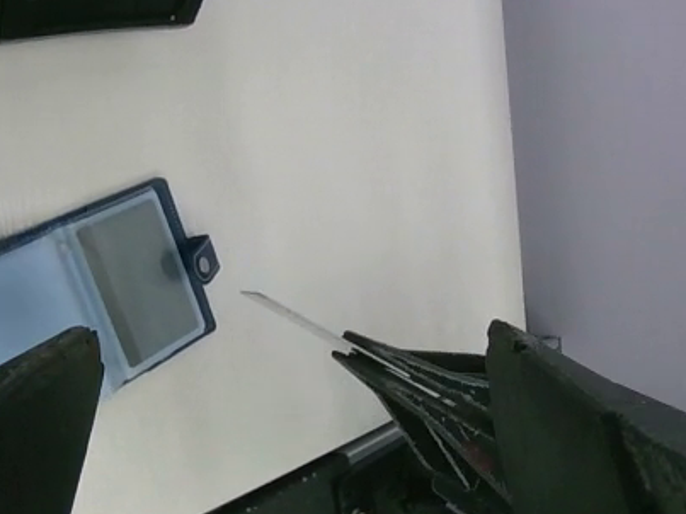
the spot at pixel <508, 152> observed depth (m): 0.74
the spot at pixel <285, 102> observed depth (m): 0.48
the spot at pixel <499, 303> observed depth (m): 0.72
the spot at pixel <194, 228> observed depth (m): 0.42
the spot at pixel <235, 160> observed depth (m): 0.45
